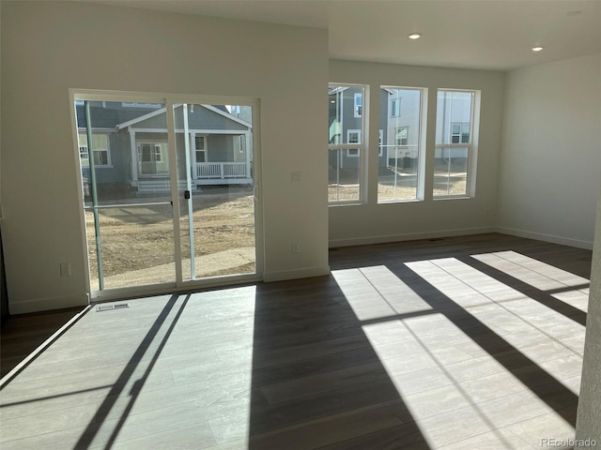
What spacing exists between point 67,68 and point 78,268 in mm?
1772

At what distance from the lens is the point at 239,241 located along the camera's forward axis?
4.50 m

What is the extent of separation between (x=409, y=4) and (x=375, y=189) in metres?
2.99

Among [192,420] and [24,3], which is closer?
[192,420]

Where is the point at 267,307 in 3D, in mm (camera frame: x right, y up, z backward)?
(-302, -753, -3754)

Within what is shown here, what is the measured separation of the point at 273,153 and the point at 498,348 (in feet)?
8.98

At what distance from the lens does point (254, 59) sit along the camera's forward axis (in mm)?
4141

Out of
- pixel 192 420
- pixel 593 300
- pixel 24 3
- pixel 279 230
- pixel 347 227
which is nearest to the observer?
pixel 593 300

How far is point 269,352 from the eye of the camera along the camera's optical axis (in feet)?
9.53

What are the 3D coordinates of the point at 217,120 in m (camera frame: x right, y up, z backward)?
(-0.85, 1.07, -4.22)

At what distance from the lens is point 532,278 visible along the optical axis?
4531 mm

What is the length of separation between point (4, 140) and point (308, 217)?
9.46ft

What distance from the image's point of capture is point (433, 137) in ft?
21.2

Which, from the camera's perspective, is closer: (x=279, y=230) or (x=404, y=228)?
(x=279, y=230)

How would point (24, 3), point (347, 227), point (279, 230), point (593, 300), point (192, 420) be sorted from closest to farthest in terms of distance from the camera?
point (593, 300), point (192, 420), point (24, 3), point (279, 230), point (347, 227)

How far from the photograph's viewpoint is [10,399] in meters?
2.37

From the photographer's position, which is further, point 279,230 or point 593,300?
point 279,230

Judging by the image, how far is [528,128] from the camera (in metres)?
6.50

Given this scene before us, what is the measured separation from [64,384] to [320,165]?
3092 millimetres

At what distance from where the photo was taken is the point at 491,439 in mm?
1994

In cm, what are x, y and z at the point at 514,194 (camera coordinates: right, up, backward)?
(353, 50, -684)

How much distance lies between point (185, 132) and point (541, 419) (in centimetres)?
367

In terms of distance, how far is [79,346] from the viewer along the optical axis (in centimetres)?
303
